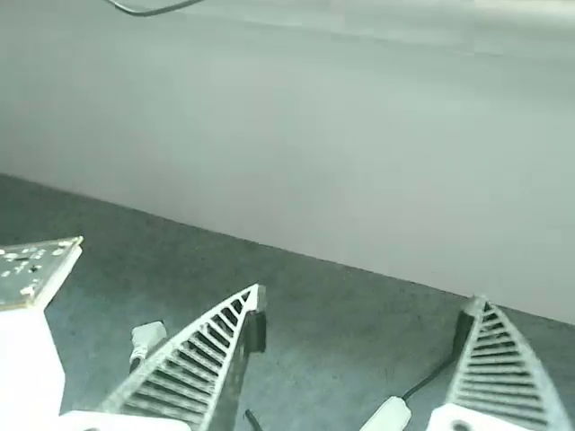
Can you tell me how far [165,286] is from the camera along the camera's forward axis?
1.313 feet

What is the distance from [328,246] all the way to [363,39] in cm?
21.1

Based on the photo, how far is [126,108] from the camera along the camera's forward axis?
375 millimetres

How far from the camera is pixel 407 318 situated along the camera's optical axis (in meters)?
0.375

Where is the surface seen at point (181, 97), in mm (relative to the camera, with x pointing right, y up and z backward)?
(-100, 101, -344)

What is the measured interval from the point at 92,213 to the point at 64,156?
0.070 meters

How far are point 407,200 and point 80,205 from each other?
0.376 m

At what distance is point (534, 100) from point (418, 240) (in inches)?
6.03

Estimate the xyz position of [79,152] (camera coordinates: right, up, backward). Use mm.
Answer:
(-239, 70, -444)

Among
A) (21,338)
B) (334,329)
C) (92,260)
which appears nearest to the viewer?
(21,338)

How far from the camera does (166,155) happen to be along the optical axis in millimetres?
402

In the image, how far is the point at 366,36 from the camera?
0.832ft

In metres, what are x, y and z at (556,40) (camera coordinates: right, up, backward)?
(0.125, 0.085, -0.195)

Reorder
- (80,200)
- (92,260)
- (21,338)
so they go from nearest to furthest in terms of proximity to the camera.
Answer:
(21,338) < (92,260) < (80,200)

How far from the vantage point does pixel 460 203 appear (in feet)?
1.065

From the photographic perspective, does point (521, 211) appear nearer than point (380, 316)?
Yes

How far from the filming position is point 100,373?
34.2cm

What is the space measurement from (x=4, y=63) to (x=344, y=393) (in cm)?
43.6

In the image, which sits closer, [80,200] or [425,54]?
[425,54]

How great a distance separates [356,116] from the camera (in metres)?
0.300

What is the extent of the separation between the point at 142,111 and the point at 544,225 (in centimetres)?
35.2

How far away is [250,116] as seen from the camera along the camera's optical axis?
13.10 inches

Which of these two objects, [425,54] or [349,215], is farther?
[349,215]
